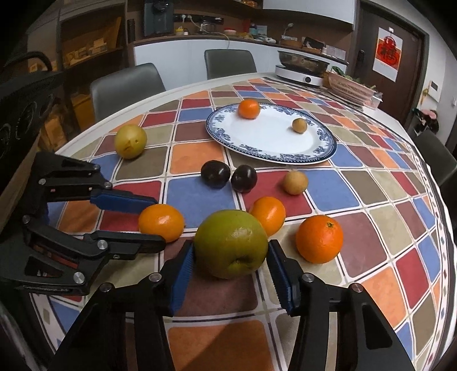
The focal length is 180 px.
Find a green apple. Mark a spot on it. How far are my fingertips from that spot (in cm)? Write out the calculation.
Where the fingertips would meet: at (232, 245), depth ≈ 12.9 cm
Green apple: at (231, 243), depth ≈ 9.6 cm
Ahead = object depth − fingertip depth = 9.6 − 12.9 = -3.3 cm
Right of the fingertips ≈ -0.1 cm
Down from the fingertips ≈ -1.1 cm
Distance = √(ahead² + right² + down²) = √((-3.3)² + (-0.1)² + (-1.1)²) = 3.5 cm
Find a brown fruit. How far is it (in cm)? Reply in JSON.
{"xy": [296, 183], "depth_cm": 16.7}
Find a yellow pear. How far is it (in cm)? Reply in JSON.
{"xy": [130, 140], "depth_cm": 19.0}
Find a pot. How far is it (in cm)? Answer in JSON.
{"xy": [303, 68], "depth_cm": 58.2}
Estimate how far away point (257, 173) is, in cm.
20.3
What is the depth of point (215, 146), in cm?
23.7
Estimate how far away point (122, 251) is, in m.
0.09
